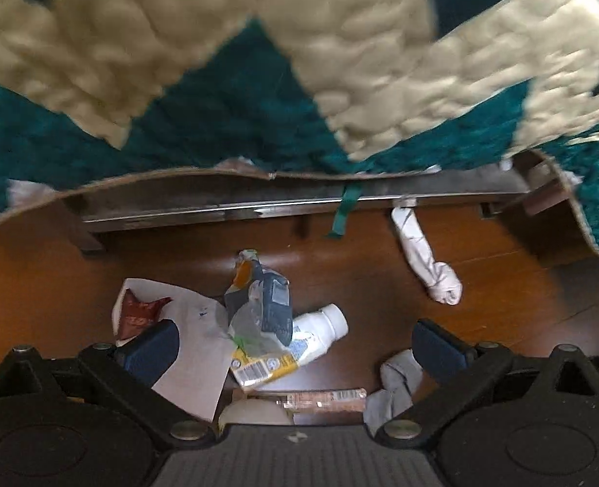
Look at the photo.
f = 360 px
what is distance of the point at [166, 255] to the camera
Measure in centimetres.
39.7 cm
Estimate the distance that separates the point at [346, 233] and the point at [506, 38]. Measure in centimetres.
34.6 cm
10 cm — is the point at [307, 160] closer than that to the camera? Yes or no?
No
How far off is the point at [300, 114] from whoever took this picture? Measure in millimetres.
160 mm
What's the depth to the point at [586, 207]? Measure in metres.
0.354 m
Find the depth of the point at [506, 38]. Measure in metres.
0.125 m
